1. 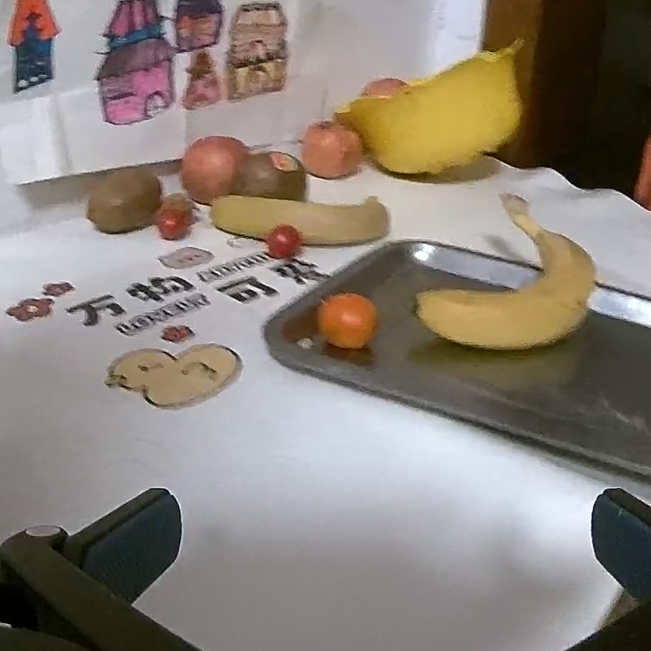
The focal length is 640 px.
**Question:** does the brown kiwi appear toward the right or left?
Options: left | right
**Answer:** left

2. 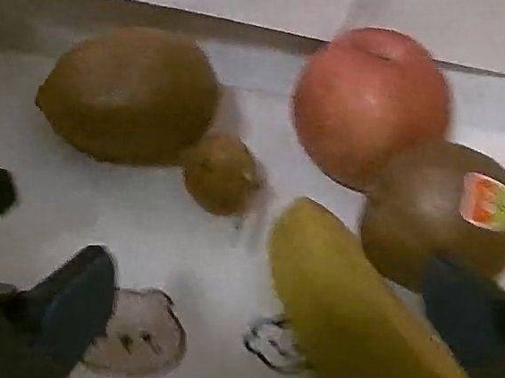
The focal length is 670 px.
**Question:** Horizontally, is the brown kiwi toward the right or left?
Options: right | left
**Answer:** right

